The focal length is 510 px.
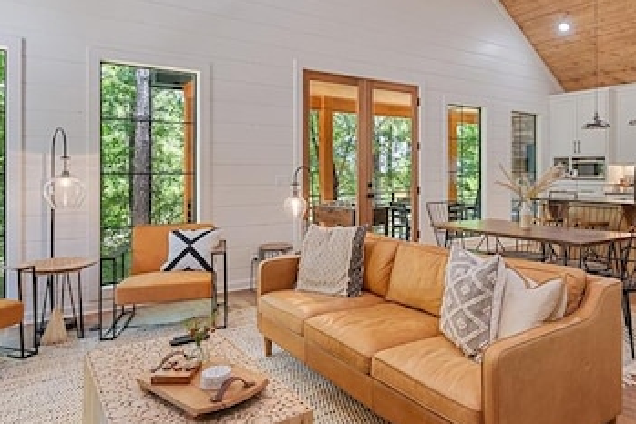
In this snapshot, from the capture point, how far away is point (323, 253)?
3.59 m

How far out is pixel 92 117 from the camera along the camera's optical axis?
4.63 metres

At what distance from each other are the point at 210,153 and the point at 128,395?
10.8 feet

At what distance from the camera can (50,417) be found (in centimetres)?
294

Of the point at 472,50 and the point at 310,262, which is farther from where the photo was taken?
the point at 472,50

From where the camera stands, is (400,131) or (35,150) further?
(400,131)

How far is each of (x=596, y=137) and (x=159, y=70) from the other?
659cm

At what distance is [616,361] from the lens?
223 cm

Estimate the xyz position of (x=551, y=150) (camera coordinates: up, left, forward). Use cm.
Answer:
(107, -404, 833)

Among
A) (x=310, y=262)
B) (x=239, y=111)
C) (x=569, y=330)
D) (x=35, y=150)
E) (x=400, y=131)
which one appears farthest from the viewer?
(x=400, y=131)

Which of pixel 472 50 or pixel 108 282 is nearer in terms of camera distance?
pixel 108 282

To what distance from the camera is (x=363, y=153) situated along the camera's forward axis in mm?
6190

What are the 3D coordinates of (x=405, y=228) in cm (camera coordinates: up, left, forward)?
(-19, -118, 667)

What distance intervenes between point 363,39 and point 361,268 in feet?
11.5

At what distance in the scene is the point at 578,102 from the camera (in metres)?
7.85

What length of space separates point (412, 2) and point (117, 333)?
5.04 meters

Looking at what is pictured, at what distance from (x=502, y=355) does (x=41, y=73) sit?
422cm

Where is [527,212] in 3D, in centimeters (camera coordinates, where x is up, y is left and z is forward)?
(1, -189, 440)

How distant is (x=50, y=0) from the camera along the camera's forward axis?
4.38 meters

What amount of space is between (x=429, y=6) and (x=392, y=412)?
5667 mm

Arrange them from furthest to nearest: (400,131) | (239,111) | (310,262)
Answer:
(400,131) → (239,111) → (310,262)

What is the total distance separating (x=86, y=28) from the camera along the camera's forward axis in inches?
179

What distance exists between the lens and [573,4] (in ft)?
21.3
